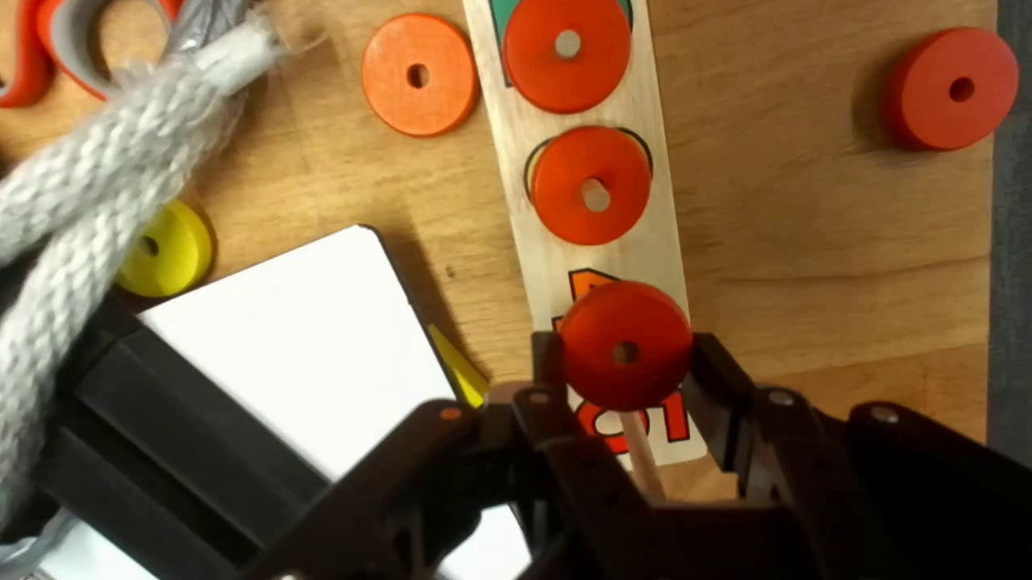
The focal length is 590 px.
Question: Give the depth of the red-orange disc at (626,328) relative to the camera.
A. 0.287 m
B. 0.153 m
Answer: B.

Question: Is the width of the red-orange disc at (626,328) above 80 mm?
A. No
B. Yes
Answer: A.

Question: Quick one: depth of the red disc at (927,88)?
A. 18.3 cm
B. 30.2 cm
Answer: A.

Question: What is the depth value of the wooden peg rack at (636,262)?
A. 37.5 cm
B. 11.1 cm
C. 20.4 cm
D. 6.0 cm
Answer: C.

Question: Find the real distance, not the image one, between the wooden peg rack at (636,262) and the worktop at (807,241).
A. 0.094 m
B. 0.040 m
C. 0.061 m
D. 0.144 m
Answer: C.

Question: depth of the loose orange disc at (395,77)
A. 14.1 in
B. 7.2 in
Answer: B.

